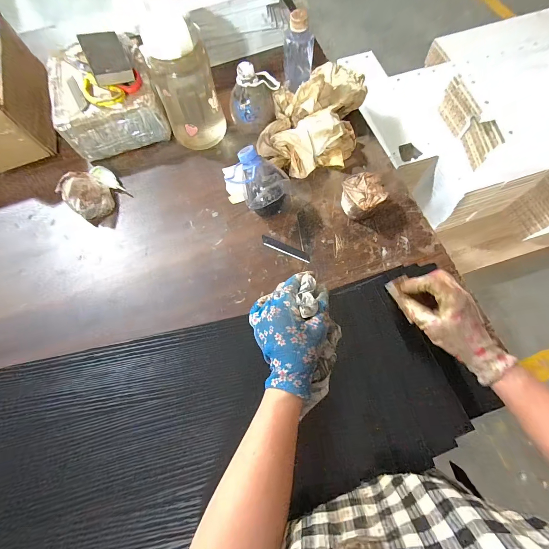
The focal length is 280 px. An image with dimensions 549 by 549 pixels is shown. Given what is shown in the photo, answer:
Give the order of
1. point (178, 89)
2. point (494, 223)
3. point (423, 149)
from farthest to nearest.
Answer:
point (494, 223), point (423, 149), point (178, 89)

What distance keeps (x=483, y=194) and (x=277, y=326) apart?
3.574ft

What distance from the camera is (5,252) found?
0.539 m

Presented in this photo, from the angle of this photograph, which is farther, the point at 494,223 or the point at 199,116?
the point at 494,223

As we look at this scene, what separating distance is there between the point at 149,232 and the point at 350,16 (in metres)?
2.180

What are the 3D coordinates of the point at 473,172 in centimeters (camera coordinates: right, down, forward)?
(70.3, -35.9, 99.6)

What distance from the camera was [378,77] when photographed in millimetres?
1178

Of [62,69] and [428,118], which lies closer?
[62,69]

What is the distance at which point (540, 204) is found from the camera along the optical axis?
1082 millimetres

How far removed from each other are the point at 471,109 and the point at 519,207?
470 millimetres

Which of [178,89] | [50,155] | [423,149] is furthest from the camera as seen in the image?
[423,149]

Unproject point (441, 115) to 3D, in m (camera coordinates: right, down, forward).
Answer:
(0.649, -0.616, 1.095)

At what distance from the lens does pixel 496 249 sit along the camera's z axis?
48.97 inches

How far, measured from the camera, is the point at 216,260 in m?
0.525

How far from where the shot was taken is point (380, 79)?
1.175m

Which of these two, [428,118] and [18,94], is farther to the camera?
[428,118]

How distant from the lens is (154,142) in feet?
2.023

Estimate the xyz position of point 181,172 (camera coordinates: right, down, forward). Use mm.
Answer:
(-197, -217, 599)

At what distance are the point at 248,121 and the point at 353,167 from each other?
236 mm

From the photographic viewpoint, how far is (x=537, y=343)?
1230mm

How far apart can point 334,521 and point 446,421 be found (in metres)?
0.197

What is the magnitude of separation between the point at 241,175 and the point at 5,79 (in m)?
0.488

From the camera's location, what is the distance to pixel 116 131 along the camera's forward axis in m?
0.562
